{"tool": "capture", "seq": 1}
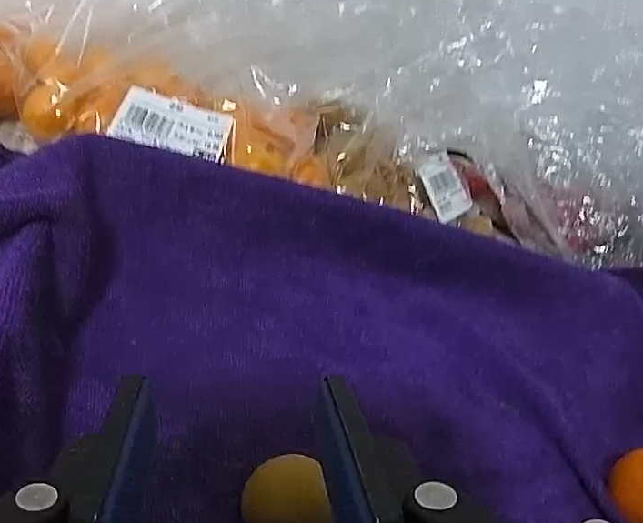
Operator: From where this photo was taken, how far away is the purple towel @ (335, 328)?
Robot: About 23.3 centimetres.
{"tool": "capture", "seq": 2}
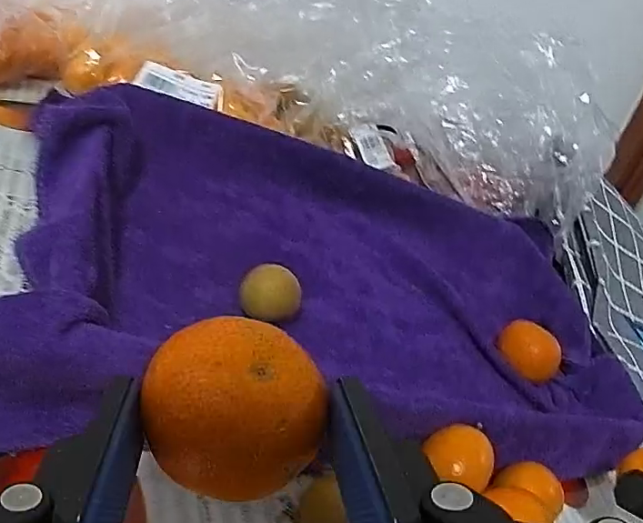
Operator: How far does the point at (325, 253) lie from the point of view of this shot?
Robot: About 32.7 centimetres.
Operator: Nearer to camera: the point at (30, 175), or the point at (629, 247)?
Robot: The point at (30, 175).
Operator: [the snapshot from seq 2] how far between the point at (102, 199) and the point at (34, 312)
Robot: About 8.7 centimetres.
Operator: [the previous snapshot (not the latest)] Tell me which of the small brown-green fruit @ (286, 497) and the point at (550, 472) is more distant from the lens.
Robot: The point at (550, 472).
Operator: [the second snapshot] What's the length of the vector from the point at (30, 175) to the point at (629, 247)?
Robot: About 54.5 centimetres.
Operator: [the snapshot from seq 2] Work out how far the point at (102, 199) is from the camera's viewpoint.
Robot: About 22.3 centimetres.
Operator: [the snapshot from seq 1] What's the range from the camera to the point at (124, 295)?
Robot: About 19.7 centimetres.
